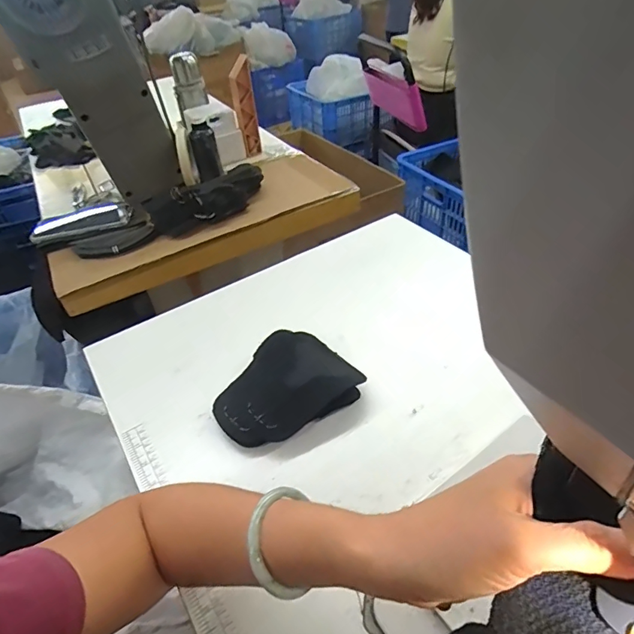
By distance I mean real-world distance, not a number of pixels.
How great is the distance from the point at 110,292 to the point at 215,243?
18.1cm

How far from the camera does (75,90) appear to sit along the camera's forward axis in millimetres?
656

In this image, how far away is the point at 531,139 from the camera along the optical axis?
98 millimetres

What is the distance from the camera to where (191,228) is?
2.410 ft

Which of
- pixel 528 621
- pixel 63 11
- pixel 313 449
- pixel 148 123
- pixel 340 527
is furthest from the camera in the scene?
pixel 148 123

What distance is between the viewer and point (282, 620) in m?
0.34

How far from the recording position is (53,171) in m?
1.02

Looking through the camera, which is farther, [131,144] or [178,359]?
[131,144]

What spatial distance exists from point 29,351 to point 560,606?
3.706 feet

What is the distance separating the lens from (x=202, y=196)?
732mm

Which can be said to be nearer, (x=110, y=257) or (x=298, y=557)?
(x=298, y=557)

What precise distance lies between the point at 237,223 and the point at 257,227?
35 mm

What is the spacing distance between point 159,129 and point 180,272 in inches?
10.64

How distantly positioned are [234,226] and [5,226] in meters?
1.18

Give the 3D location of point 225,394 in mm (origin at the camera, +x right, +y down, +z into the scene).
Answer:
(-100, 85, 486)

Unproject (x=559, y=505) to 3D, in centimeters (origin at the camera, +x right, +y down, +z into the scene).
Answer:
(10.6, 8.2, 19.4)

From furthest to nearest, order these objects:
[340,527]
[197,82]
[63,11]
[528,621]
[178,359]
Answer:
1. [197,82]
2. [63,11]
3. [178,359]
4. [340,527]
5. [528,621]

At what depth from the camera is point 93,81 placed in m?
0.66

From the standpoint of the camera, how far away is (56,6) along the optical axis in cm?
57.7

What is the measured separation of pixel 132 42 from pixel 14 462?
0.68 metres

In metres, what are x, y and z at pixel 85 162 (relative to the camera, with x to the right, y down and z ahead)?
(-0.537, -0.359, 1.030)

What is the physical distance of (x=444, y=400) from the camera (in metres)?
0.48
